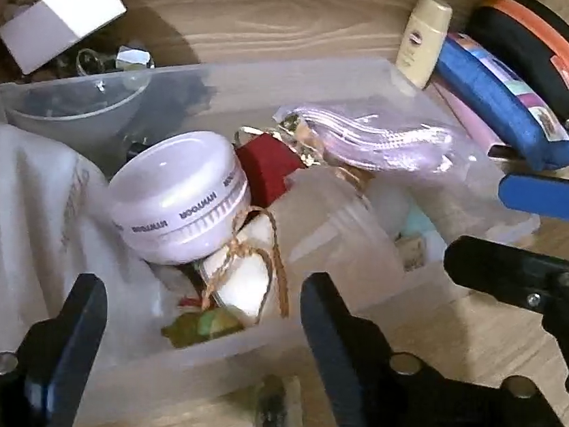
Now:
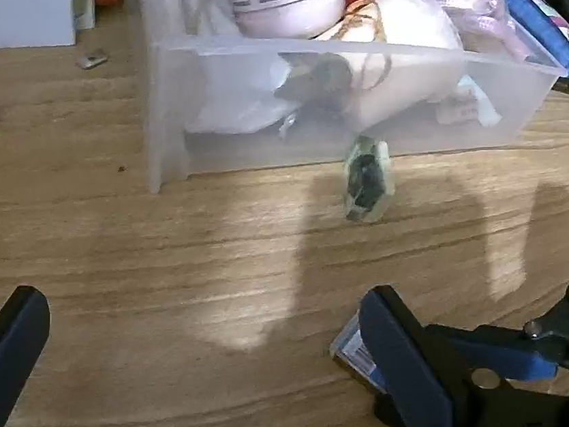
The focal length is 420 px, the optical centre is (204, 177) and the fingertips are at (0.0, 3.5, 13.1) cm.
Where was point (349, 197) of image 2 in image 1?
out of view
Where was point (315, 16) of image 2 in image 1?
[200, 242]
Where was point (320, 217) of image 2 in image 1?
out of view
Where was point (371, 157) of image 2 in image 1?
[278, 399]
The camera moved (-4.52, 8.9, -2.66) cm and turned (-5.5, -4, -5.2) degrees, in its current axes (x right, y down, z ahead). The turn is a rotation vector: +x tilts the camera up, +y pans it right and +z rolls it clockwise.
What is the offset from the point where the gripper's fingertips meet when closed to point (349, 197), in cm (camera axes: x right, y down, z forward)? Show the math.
In image 1: out of view, so can't triangulate
Estimated depth ≈ 19.1 cm
Right of the camera ≈ 6.9 cm
Down from the camera ≈ 1.0 cm
From the fingertips = (right, down, depth) − fingertips = (6.9, 1.0, 19.1) − (0.0, 3.5, 13.1) = (6.9, -2.5, 6.0) cm
Would the fingertips close on that exact spot? no
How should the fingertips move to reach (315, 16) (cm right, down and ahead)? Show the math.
In image 1: (200, 242)
Lens distortion: noticeable, but triangulation still works here
With the camera's turn undone = (200, 242) rotated by (5.5, 4, 5.2) degrees = (225, 202)
Shift in y = 202 − 16 = 186 px
Pixels from centre = 202 − 177 = 25 px
Depth = (focal length × move down − pixels from centre × move ahead) / shift = (420 × 8.9 − 25 × (-2.66)) / 186 = (3738 − (-66.5)) / 186 = 3804.5 / 186 = 20.5 cm
Right of the camera ≈ 5.8 cm
Down from the camera ≈ -8.5 cm
From the fingertips = (right, down, depth) − fingertips = (5.8, -8.5, 20.5) − (0.0, 3.5, 13.1) = (5.8, -12.0, 7.4) cm
Would the fingertips close on that exact spot? no
